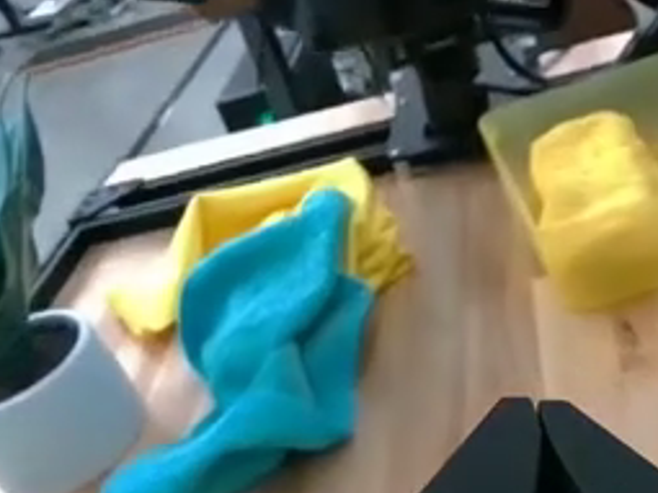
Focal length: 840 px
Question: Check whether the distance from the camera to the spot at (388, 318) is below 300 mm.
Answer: No.

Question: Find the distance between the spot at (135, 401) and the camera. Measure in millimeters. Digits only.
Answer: 575

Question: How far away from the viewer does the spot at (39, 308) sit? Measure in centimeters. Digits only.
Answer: 75.3

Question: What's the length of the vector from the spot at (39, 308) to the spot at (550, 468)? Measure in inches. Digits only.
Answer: 28.4

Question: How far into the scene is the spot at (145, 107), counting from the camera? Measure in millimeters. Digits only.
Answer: 4289

